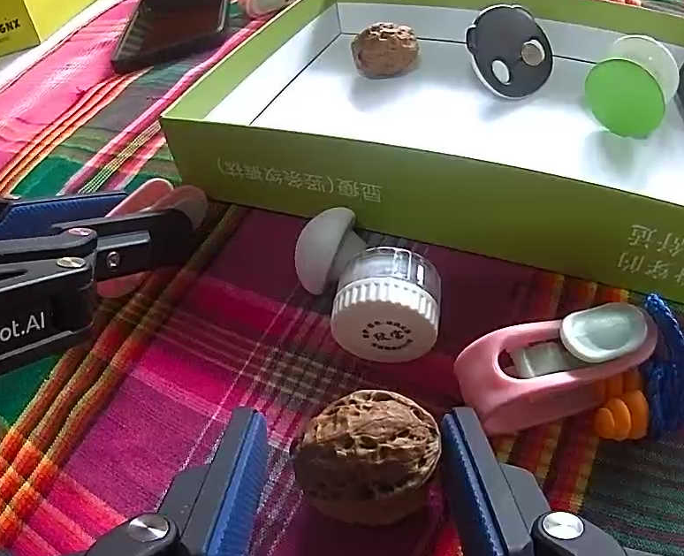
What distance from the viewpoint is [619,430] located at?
11.0cm

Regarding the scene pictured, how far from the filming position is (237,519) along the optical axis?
0.085m

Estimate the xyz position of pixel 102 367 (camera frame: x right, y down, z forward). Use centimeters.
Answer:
(-7.5, 2.7, 15.6)

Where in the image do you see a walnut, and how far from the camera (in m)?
[368,466], 0.101 m

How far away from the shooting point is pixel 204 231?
7.44 inches

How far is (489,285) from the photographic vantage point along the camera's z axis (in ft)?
0.508

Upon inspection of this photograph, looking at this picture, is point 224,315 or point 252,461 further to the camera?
point 224,315

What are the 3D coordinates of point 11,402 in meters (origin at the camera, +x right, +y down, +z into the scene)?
(-0.109, 0.040, 0.152)

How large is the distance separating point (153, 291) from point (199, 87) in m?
0.076

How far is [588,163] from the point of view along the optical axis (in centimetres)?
18.3

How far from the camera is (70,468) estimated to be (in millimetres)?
133

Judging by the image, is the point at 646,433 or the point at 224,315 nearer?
the point at 646,433

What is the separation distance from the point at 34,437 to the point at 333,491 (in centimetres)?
9.9

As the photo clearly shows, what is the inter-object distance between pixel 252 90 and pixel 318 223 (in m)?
0.099

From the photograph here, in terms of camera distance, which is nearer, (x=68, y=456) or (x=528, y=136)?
(x=68, y=456)

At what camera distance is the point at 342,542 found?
11.3cm

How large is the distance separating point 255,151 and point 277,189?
1.6 cm

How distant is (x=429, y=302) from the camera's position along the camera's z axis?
0.129 metres
